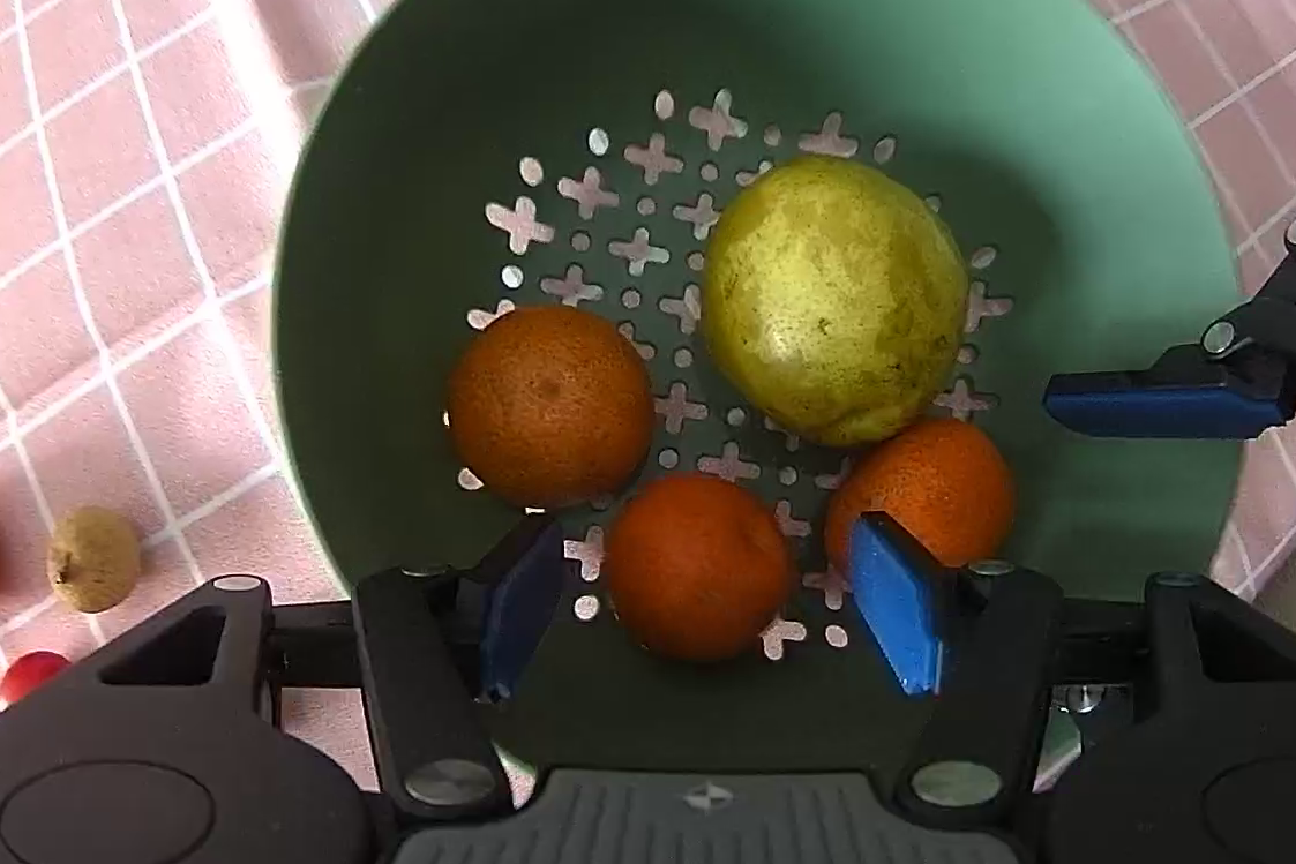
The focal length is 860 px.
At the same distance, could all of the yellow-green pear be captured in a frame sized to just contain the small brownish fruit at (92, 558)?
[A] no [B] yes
[A] no
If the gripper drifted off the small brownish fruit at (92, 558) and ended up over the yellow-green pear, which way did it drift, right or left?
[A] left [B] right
[B] right
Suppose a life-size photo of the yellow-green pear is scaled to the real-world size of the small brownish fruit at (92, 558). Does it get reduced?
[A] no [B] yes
[B] yes
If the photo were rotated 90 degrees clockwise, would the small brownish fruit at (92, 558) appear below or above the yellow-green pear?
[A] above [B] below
[A] above
